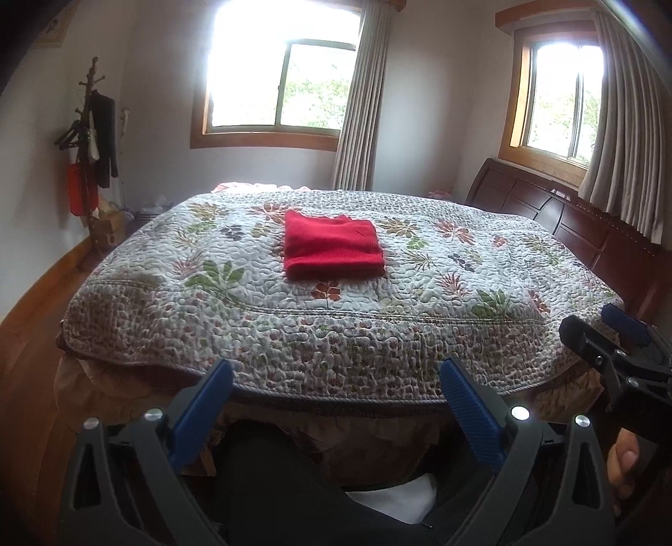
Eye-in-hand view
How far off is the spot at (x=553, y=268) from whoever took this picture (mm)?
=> 668 mm.
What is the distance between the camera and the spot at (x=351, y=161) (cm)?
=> Roughly 210.8 cm from the viewpoint.
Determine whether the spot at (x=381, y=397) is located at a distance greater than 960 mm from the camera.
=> Nope
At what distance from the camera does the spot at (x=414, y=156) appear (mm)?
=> Maybe 2218 mm.
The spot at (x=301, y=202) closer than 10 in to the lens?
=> Nope
